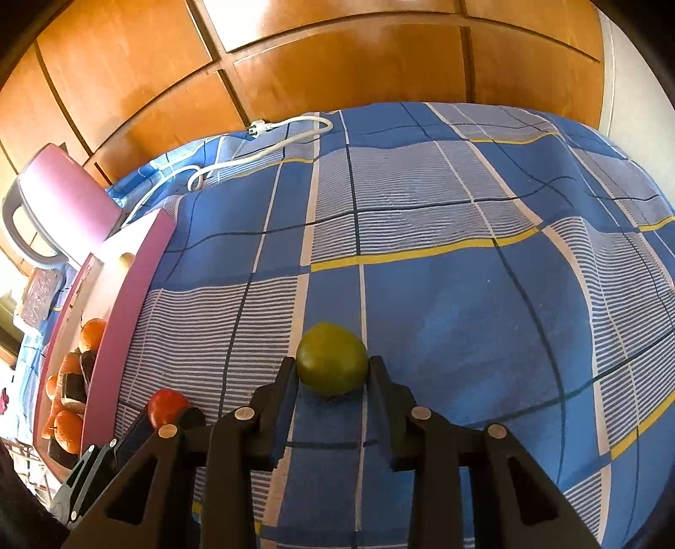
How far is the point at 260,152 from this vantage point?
0.27 metres

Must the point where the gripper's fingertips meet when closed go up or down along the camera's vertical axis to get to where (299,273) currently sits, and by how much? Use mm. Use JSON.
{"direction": "up", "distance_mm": 50}

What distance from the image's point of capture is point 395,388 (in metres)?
0.09

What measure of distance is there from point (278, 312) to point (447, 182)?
173 mm

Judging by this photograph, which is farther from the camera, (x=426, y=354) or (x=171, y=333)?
(x=171, y=333)

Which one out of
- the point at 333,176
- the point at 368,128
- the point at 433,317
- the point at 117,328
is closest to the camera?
the point at 433,317

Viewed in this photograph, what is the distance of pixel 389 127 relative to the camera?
26.5cm

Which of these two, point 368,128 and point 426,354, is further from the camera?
point 368,128

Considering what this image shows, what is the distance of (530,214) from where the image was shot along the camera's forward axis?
0.15 meters

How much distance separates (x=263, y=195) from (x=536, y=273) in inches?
9.40

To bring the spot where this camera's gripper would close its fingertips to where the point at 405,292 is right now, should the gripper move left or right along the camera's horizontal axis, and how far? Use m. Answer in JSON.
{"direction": "right", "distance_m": 0.041}

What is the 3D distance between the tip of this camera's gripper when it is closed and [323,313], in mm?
33

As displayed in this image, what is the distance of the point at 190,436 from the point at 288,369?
51 mm

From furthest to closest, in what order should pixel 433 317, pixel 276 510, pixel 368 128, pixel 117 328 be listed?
pixel 368 128 → pixel 117 328 → pixel 433 317 → pixel 276 510

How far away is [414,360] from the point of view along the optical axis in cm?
11.9

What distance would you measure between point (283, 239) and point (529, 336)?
0.18 metres

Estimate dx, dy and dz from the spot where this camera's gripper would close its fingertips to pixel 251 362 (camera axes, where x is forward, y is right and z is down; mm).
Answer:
(11, -47, 3)

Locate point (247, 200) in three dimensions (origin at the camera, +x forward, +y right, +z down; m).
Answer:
(0.238, -0.085, -0.094)

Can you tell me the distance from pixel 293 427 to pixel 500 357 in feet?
0.35

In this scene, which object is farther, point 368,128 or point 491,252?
point 368,128

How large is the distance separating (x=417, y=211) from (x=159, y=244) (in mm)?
247

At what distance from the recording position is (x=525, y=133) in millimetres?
212

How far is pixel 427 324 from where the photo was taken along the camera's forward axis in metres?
0.13

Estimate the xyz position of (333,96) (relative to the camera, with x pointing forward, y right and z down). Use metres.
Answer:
(0.328, 0.003, -0.318)

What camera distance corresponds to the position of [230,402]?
128 mm

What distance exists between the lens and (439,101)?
0.32 meters

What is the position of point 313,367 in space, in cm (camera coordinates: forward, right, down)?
(10.6, -0.8, 3.1)
